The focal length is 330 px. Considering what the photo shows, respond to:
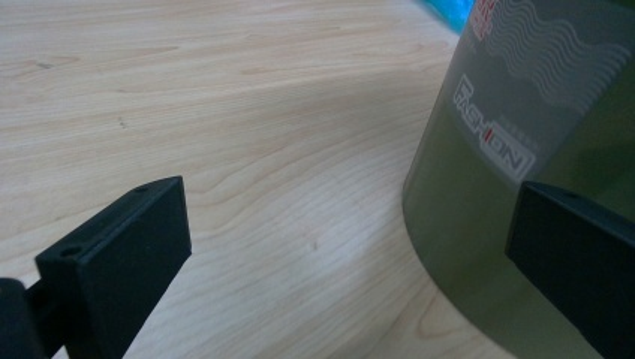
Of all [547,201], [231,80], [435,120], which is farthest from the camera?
[231,80]

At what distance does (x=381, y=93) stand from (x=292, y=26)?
0.137m

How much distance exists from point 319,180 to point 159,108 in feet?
0.394

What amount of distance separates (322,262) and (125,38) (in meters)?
0.256

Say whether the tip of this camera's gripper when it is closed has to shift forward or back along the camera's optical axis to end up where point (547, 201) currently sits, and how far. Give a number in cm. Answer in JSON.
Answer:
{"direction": "back", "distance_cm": 3.8}

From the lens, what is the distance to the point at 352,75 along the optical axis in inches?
11.43

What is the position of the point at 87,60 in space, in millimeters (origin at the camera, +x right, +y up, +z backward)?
(-172, 90, -241)

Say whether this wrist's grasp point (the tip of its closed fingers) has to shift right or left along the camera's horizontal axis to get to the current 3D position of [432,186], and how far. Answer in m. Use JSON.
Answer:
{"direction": "right", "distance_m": 0.044}

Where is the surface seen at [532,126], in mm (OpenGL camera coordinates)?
(65, 16, -98)

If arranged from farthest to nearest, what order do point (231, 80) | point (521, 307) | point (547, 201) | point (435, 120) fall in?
point (231, 80) > point (435, 120) > point (521, 307) > point (547, 201)

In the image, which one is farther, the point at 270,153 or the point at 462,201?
the point at 270,153

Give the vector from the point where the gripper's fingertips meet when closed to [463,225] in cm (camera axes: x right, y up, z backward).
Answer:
(5.1, -1.1, -2.1)

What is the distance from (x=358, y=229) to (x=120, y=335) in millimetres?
129

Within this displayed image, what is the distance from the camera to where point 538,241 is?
0.259ft

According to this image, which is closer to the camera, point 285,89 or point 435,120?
point 435,120

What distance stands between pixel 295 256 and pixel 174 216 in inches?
3.34

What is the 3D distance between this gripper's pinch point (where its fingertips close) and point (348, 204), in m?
0.075

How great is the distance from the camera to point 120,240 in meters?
0.063

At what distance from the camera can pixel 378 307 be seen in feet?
0.488

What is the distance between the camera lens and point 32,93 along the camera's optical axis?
20.8cm

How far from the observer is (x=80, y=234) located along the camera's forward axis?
61 millimetres

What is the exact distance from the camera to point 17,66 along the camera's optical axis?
22.4cm

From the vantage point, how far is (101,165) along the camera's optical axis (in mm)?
178

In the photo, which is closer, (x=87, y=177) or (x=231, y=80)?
(x=87, y=177)

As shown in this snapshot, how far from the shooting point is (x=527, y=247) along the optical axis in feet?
0.270

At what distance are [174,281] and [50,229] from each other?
0.212 feet

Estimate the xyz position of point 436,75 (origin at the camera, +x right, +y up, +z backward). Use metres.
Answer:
(0.117, 0.103, -0.318)
